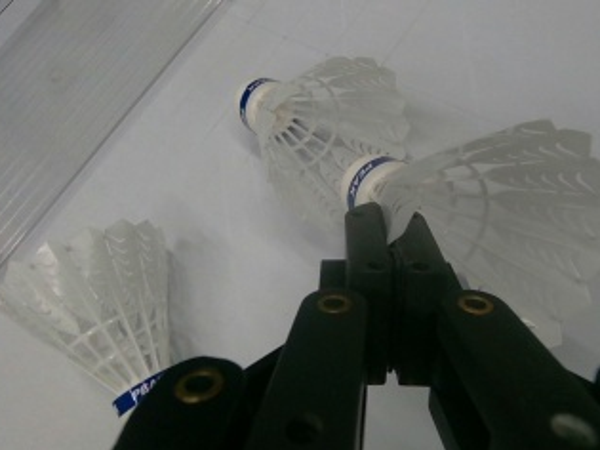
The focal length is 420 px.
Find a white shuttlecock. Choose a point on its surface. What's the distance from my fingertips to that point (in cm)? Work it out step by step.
Where the fingertips would meet: pixel (380, 252), depth ≈ 11.2 cm
White shuttlecock: pixel (86, 296), depth ≈ 14.5 cm
Ahead = object depth - fingertip depth = 14.5 - 11.2 = 3.3 cm
Right of the fingertips ≈ -10.1 cm
Down from the fingertips ≈ 1.7 cm
Straight-line distance = √(ahead² + right² + down²) = √(3.3² + (-10.1)² + 1.7²) = 10.8 cm
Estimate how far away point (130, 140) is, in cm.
23.0
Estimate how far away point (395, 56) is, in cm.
19.9
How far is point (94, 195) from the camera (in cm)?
22.4
